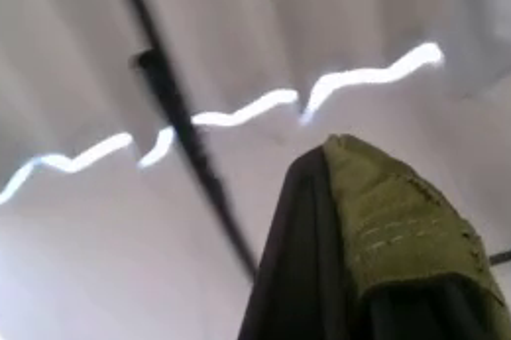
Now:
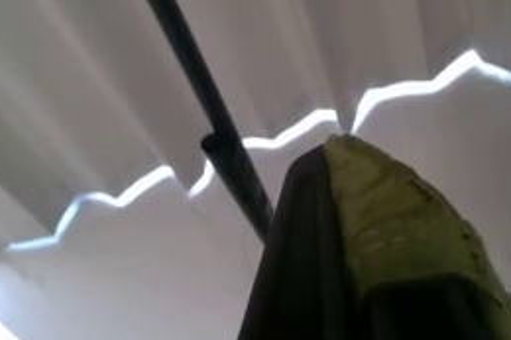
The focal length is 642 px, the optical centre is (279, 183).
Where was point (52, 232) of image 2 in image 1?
[1, 191]
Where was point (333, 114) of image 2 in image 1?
[291, 97]
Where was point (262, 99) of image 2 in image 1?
[222, 76]
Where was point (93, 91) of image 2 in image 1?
[53, 50]
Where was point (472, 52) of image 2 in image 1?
[428, 45]
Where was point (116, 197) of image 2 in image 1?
[71, 161]
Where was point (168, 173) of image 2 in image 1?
[125, 142]
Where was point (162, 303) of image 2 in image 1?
[106, 266]
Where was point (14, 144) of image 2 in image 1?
out of view
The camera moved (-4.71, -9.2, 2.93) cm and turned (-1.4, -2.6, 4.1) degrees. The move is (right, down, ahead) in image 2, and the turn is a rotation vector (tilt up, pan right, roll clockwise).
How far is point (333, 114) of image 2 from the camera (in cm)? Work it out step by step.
In image 1: (291, 97)
Lens distortion: small
With the camera's turn undone = (291, 97) rotated by (1.4, 2.6, -4.1) degrees = (313, 79)
Disparity in y = 79 - 114 = -35 px
Pixels from centre = 79 - 183 = -104 px
Depth = (focal length * move down - pixels from centre * move ahead) / disparity = (642 * (-9.2) - (-104) * 2.93) / (-35) = (-5906.4 - (-304.72)) / (-35) = -5601.68 / (-35) = 160.0 cm
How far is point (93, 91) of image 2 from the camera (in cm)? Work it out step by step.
In image 1: (53, 50)
Lens distortion: small
With the camera's turn undone = (53, 50) rotated by (1.4, 2.6, -4.1) degrees = (75, 51)
Disparity in y = 51 - 91 = -40 px
Pixels from centre = 51 - 183 = -132 px
Depth = (focal length * move down - pixels from centre * move ahead) / disparity = (642 * (-9.2) - (-132) * 2.93) / (-40) = (-5906.4 - (-386.76)) / (-40) = -5519.64 / (-40) = 138.0 cm
